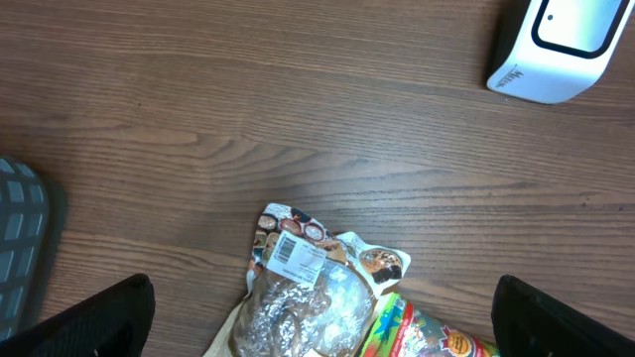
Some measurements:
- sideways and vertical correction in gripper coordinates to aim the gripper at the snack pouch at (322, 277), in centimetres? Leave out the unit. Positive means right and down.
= (0.3, 14.4)
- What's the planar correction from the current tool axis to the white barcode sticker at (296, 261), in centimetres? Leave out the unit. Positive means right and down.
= (-2.2, 13.2)
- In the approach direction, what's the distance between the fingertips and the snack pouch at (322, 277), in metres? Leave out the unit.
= 0.161
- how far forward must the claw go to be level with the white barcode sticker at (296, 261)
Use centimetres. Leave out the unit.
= 17.0
